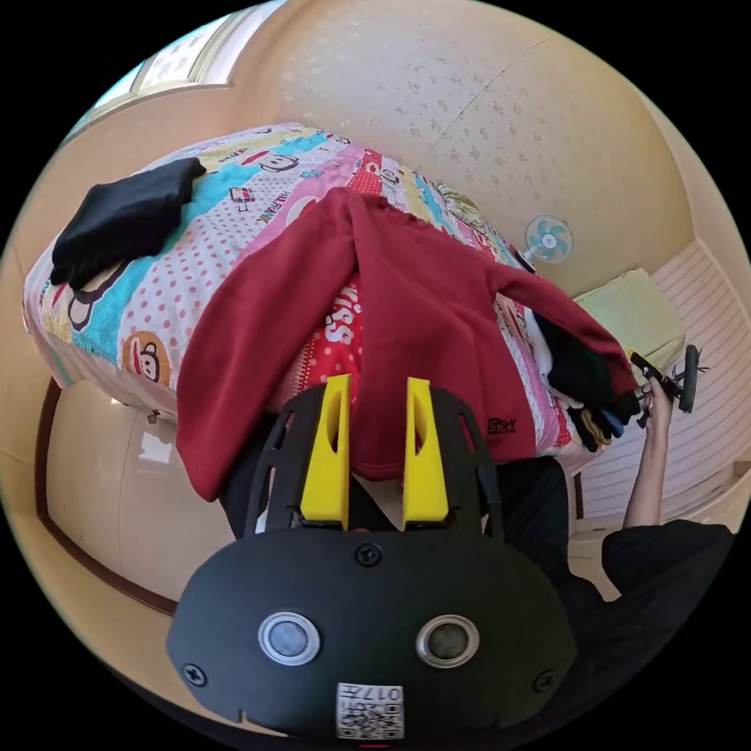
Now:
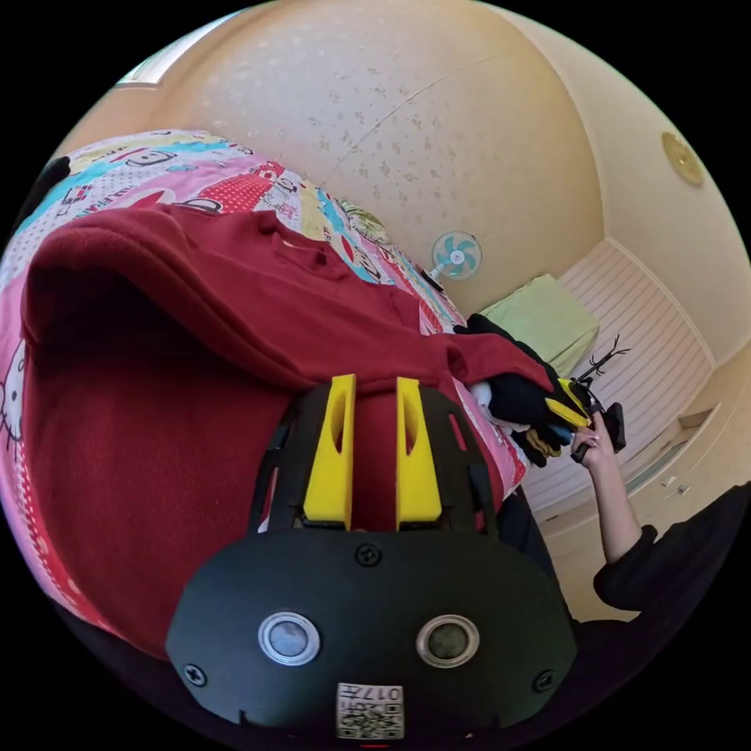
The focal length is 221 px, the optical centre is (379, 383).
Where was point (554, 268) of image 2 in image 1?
[647, 263]
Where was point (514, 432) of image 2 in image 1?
[570, 407]
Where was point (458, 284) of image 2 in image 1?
[550, 268]
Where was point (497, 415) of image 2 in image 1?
[556, 386]
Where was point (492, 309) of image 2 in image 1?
[585, 297]
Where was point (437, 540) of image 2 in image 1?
on the gripper
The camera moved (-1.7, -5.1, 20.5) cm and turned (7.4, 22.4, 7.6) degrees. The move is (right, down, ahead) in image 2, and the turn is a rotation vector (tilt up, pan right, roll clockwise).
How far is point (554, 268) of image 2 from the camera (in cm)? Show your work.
Match in image 1: (647, 263)
Lens distortion: too large to triangulate
Estimated depth ≈ 211.2 cm
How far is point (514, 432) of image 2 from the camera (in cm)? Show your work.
Match in image 1: (570, 407)
Lens distortion: too large to triangulate
Estimated depth ≈ 64.8 cm
